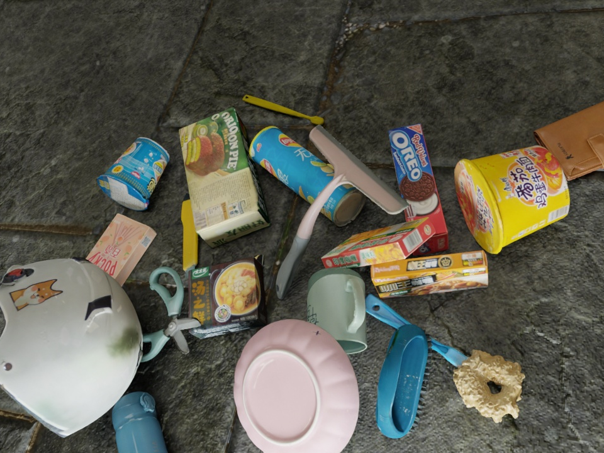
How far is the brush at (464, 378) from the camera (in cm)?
77.0
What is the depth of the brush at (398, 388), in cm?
72.9
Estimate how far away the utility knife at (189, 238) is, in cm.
99.2
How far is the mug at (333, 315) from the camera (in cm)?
79.4
